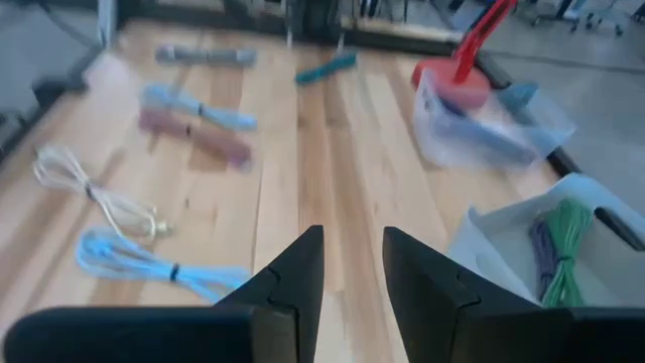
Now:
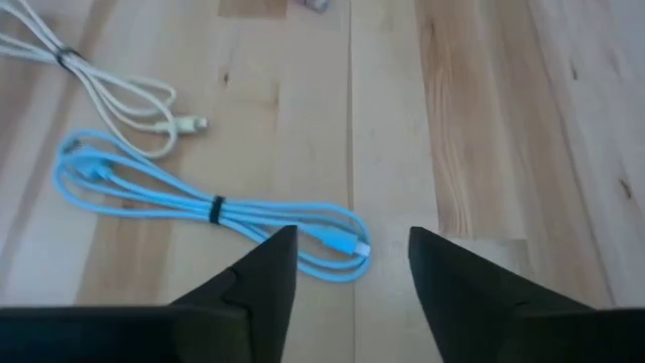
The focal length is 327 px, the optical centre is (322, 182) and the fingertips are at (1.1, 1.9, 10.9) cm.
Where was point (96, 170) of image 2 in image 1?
[103, 250]
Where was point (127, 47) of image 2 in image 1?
[129, 183]
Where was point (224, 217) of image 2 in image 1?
[180, 275]
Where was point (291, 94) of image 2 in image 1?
[224, 213]
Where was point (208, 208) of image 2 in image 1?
[169, 270]
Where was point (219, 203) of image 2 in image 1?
[177, 267]
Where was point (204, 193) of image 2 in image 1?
[167, 263]
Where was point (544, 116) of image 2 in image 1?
[359, 229]
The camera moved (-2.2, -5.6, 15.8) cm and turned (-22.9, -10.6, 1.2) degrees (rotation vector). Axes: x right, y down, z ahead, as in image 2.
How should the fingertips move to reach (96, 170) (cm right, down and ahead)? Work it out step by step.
Same point in image 1: (103, 250)
Lens distortion: small
Without the rotation = (103, 250) rotated by (22.9, 10.6, -1.2) degrees = (183, 121)
Shift in x = 183 − 96 = 87 px
Pixels from centre = 183 − 322 = -139 px
Depth = (focal length × move right − pixels from centre × move ahead) / shift = (327 × (-2.2) − (-139) × 15.8) / 87 = (-719.4 − (-2196.2)) / 87 = 1476.8 / 87 = 17.0 cm
Right of the camera ≈ -11.9 cm
Down from the camera ≈ -0.6 cm
Offset = (right, down, depth) − fingertips = (-11.9, -0.6, 17.0) − (1.1, 1.9, 10.9) = (-13.0, -2.5, 6.1) cm
Between the fingers? no
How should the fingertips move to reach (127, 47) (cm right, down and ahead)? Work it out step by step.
Same point in image 1: (129, 183)
Lens distortion: small
Without the rotation = (129, 183) rotated by (22.9, 10.6, -1.2) degrees = (191, 54)
Shift in x = 191 − 127 = 64 px
Pixels from centre = 191 − 322 = -131 px
Depth = (focal length × move right − pixels from centre × move ahead) / shift = (327 × (-2.2) − (-131) × 15.8) / 64 = (-719.4 − (-2069.8)) / 64 = 1350.4 / 64 = 21.1 cm
Right of the camera ≈ -12.8 cm
Down from the camera ≈ -8.8 cm
Offset = (right, down, depth) − fingertips = (-12.8, -8.8, 21.1) − (1.1, 1.9, 10.9) = (-13.9, -10.7, 10.2) cm
Between the fingers? no
